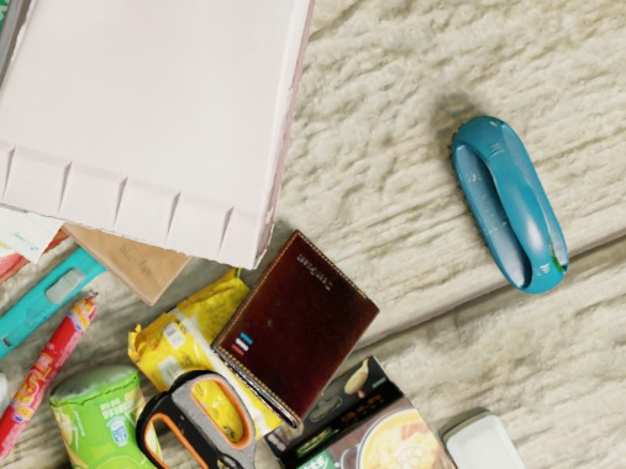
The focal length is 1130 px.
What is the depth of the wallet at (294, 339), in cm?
85.0
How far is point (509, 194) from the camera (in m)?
0.818
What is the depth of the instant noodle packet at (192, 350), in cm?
86.7
